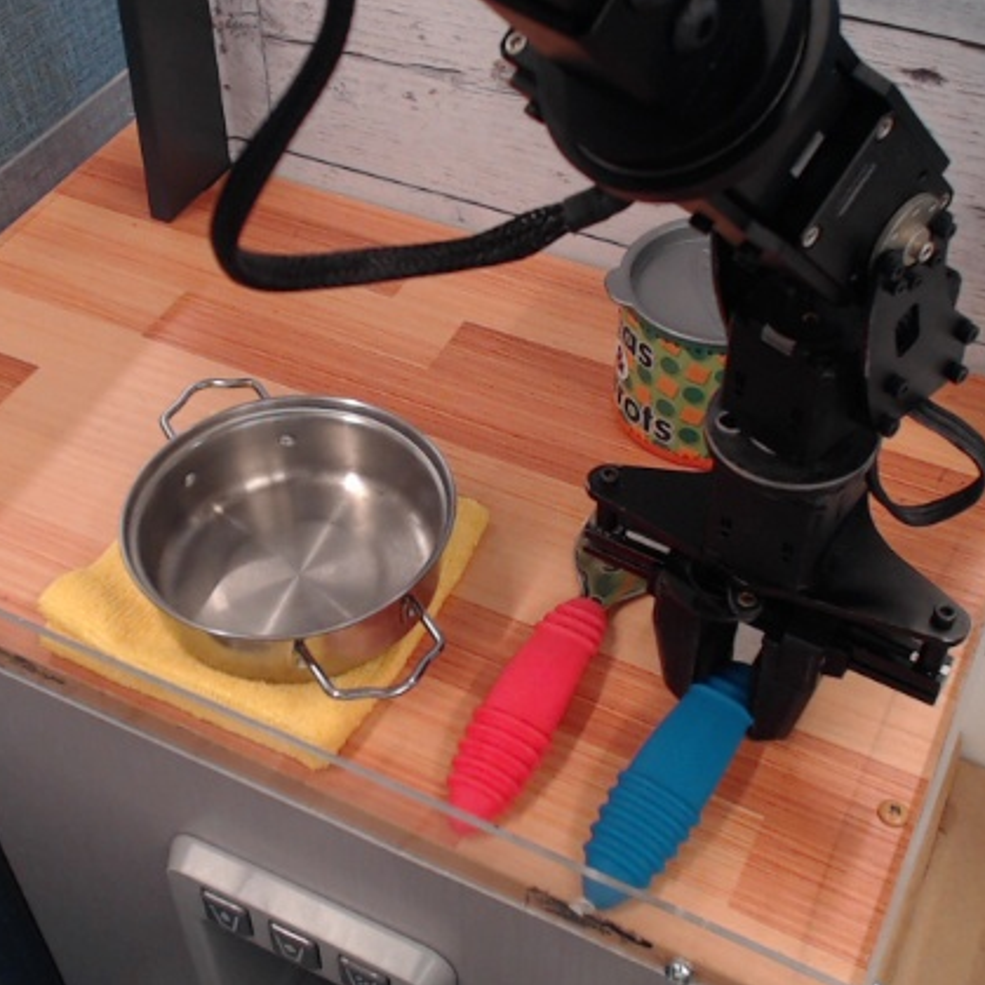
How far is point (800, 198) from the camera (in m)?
0.26
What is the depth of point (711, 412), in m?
0.34
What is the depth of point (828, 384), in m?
0.30
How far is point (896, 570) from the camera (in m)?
0.36
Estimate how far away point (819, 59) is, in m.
0.21
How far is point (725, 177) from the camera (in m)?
0.22
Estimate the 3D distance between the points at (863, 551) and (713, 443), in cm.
6.2
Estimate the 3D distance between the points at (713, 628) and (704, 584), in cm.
2.2
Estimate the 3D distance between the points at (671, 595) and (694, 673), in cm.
3.2
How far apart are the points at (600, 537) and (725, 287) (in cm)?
9.9
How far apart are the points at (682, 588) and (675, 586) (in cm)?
0.2
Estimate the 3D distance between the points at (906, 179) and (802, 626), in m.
0.14
